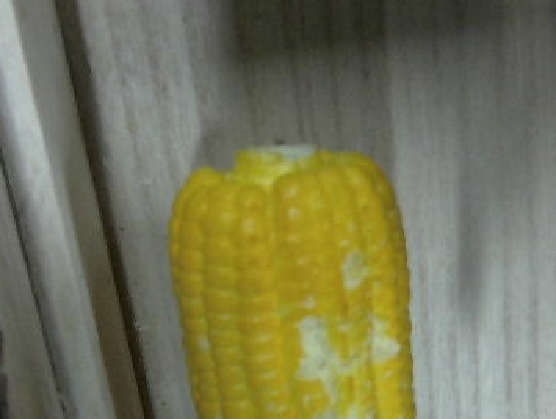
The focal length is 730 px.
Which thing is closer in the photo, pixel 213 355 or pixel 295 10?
pixel 213 355

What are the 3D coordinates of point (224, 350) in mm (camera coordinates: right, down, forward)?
(-11, 29, 147)

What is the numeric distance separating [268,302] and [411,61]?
7.9cm

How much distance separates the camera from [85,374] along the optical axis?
0.504 ft

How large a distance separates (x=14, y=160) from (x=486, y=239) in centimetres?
12.2

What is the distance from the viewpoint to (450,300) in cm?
19.9

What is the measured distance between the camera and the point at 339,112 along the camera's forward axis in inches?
7.39

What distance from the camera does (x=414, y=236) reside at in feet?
0.64

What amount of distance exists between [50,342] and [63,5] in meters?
0.08

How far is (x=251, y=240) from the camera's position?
0.14 metres

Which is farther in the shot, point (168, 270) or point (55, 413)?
point (168, 270)

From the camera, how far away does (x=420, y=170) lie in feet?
0.63

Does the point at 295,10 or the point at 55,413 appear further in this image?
the point at 295,10

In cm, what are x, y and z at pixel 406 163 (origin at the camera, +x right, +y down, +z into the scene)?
(3.4, -1.2, 19.2)

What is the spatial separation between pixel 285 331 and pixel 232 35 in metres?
0.08

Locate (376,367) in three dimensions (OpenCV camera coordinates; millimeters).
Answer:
(21, 33, 150)

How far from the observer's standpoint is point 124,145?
183 mm

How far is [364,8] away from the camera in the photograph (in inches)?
7.19

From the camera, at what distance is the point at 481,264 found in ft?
0.65

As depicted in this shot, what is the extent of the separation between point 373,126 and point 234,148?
3.6cm

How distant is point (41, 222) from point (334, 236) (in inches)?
2.31
